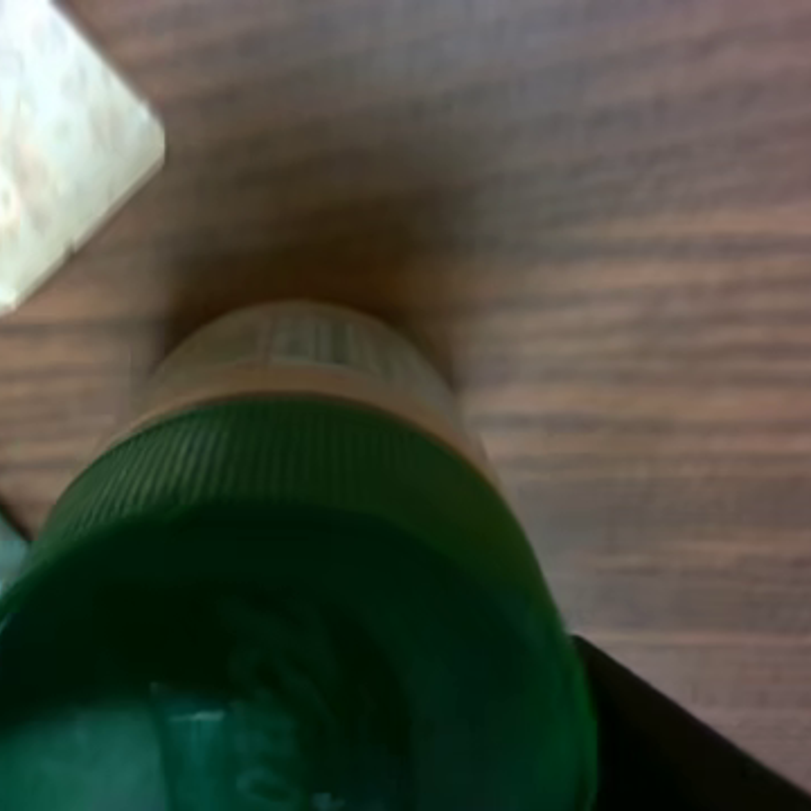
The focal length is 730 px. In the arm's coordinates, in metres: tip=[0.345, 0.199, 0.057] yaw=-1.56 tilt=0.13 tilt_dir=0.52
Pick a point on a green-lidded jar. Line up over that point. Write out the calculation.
Green-lidded jar: pixel (271, 643)
Going straight down, the gripper lands at: (321, 473)
Gap right in the picture ≈ -0.001 m
Gap up in the picture ≈ 0.023 m (as if seen from straight overhead; perspective puts the point's pixel below the landing spot)
Picture right, in the arm's axes = (cos(yaw), sin(yaw)) = (cos(-1.56), sin(-1.56)) = (0.011, -1.000)
Picture up, in the arm's axes = (-sin(yaw), cos(yaw)) = (1.000, 0.011)
Move = gap right · picture right + gap up · picture up = -0.001 · (0.011, -1.000) + 0.023 · (1.000, 0.011) = (0.023, 0.001) m
Goal = tip + move = (0.345, 0.199) + (0.023, 0.001) = (0.368, 0.200) m
Distance to move = √(0.023² + 0.001²) = 0.023 m
Lined up already (within 0.02 m)? 0.023 ≥ 0.02, so no
